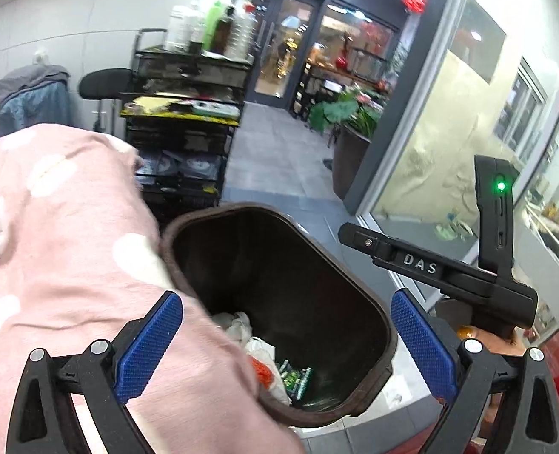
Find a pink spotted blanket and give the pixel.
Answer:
(53, 231)

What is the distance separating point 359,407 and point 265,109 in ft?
14.221

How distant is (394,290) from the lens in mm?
1280

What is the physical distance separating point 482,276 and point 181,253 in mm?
335

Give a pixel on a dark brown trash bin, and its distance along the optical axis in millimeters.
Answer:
(376, 316), 316 millimeters

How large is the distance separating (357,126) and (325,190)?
0.633m

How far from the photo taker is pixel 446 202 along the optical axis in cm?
179.5

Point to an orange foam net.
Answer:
[260, 369]

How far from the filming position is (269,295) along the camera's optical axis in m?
0.474

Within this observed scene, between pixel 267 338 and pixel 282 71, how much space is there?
14.251 ft

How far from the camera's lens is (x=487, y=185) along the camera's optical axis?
0.132 m

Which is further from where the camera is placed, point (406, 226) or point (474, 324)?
point (406, 226)

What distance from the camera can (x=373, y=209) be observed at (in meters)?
1.668

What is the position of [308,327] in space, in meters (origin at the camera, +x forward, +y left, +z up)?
(0.424, -0.048, -0.172)

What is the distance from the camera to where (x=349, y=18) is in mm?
3205

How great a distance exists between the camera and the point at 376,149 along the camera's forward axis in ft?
4.906

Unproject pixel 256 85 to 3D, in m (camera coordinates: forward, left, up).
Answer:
(3.913, 0.404, 2.361)

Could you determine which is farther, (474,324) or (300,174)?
(300,174)

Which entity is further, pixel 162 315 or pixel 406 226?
pixel 406 226

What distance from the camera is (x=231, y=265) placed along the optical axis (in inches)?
17.69
